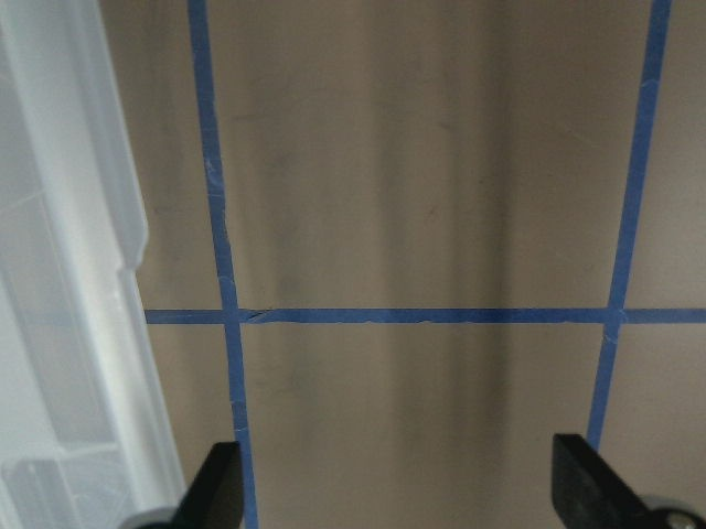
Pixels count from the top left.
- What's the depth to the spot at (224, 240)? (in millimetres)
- 303 millimetres
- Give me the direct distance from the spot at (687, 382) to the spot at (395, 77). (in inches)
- 10.6 inches
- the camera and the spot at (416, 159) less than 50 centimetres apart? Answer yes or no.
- yes
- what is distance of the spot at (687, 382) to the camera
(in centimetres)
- 32.9 centimetres
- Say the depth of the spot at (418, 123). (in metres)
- 0.280 metres
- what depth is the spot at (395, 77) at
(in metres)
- 0.272 metres
